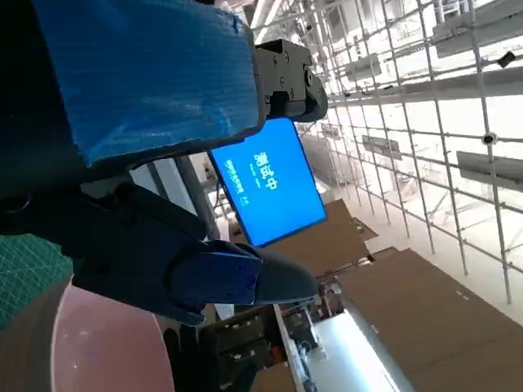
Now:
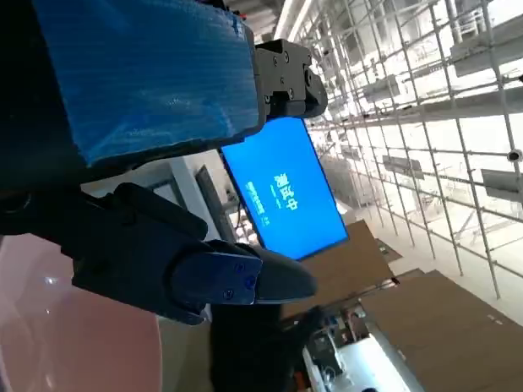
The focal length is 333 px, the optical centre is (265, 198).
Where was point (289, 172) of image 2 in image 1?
[269, 151]
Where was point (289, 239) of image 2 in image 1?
[268, 219]
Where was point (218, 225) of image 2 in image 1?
[196, 203]
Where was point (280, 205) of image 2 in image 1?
[260, 184]
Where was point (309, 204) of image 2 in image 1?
[289, 184]
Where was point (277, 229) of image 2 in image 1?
[256, 208]
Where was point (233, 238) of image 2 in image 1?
[211, 216]
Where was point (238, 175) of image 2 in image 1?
[217, 154]
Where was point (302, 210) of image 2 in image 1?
[281, 190]
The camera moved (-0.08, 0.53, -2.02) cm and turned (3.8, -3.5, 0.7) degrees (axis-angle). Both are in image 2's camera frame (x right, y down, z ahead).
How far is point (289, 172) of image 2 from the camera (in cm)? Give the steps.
In image 1: (269, 151)
Lens distortion: small
Corrected for the turn = (269, 151) rotated by (-3.8, 3.5, -0.7) degrees = (289, 173)
Shift in y = 173 - 172 = 1 px, too small to triangulate
Estimated depth: about 129.9 cm
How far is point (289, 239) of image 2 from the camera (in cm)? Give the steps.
In image 1: (268, 219)
Lens distortion: small
Corrected for the turn = (268, 219) rotated by (-3.8, 3.5, -0.7) degrees = (289, 241)
Shift in y = 241 - 239 = 2 px, too small to triangulate
Estimated depth: about 132.9 cm
